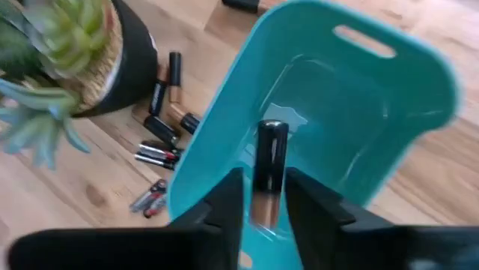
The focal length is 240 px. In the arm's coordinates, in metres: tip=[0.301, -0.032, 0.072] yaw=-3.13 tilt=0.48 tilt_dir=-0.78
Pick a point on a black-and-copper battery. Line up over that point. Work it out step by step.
Black-and-copper battery: at (270, 169)
Going straight down, the gripper lands at: (266, 177)
Gap right in the image ≈ 0.003 m
Gap up in the image ≈ 0.005 m
Image right, in the arm's axes = (cos(yaw), sin(yaw)) = (cos(-3.13), sin(-3.13)) = (-1.000, -0.012)
Image up, in the arm's axes = (-sin(yaw), cos(yaw)) = (0.012, -1.000)
Move = gap right × image right + gap up × image up = 0.003 × (-1.000, -0.012) + 0.005 × (0.012, -1.000) = (-0.003, -0.005) m
Target = tip + move = (0.301, -0.032) + (-0.003, -0.005) = (0.298, -0.037) m
Distance to move = √((-0.003)² + (-0.005)²) = 0.006 m
Lined up before moving (within 0.02 m)? 0.006 < 0.02, so yes
